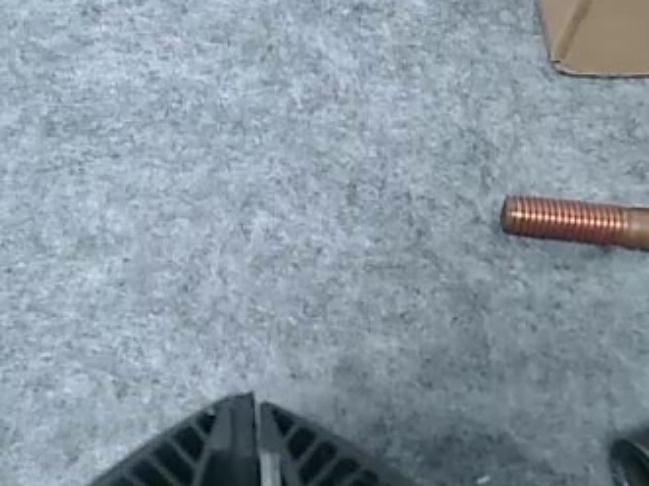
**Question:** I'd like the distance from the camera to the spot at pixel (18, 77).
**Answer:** 0.224 metres.

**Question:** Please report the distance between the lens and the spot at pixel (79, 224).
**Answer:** 0.205 metres.

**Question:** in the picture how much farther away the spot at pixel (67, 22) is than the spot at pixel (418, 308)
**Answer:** 0.032 metres.

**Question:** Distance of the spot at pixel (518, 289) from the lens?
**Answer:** 0.208 metres.

